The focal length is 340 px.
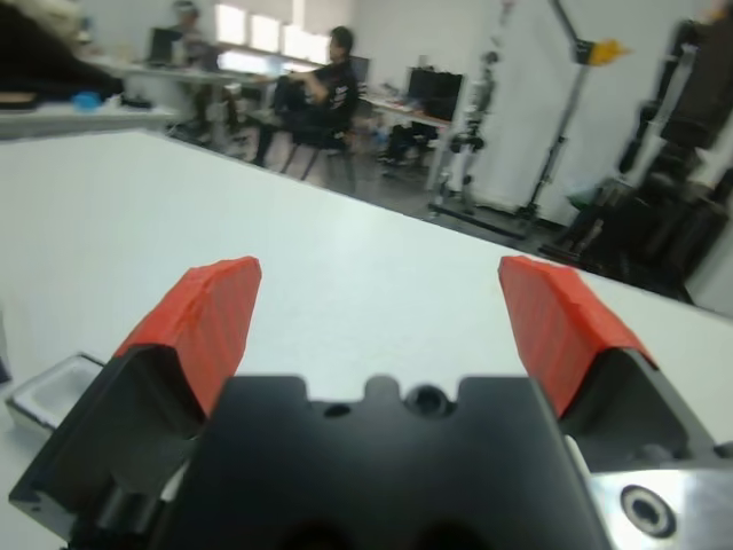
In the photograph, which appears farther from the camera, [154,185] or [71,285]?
[154,185]

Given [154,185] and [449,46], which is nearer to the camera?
[154,185]

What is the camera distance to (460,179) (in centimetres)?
246.4

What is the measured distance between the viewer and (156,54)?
2.03 m

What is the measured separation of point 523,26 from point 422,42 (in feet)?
4.03

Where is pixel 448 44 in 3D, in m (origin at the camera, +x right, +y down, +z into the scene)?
(0.617, -2.208, 2.970)

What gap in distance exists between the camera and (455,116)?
256.5 cm

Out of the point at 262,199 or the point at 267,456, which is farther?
the point at 262,199

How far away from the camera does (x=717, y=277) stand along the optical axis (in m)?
1.81

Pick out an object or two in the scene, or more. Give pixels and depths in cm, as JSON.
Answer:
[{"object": "box", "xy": [46, 395], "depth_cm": 18.8}]

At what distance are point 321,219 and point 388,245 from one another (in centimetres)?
12.3

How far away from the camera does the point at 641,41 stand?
1.95 m

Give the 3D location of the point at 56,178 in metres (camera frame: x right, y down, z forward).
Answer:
(-0.464, -0.171, 0.483)

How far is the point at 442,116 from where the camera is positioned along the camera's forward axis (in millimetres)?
2687

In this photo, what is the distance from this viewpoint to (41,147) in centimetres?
58.5

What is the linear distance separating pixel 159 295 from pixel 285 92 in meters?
2.41

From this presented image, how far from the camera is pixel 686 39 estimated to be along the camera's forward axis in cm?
116.8

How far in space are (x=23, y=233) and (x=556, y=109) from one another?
270.8cm
